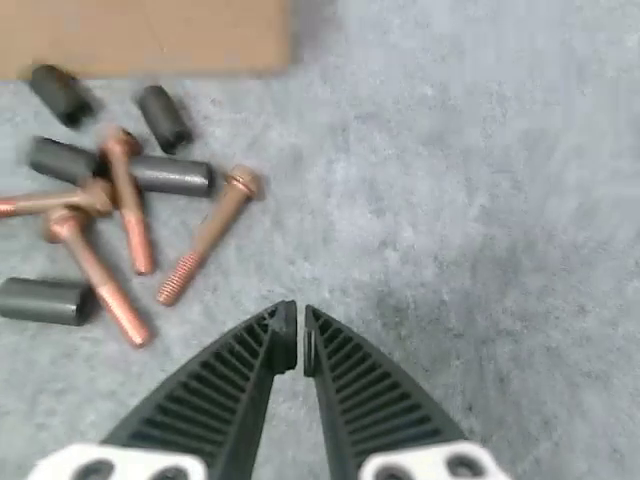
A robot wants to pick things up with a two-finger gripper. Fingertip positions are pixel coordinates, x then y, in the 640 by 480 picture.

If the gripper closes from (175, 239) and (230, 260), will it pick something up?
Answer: Yes

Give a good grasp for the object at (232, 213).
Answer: [[181, 227], [238, 251]]

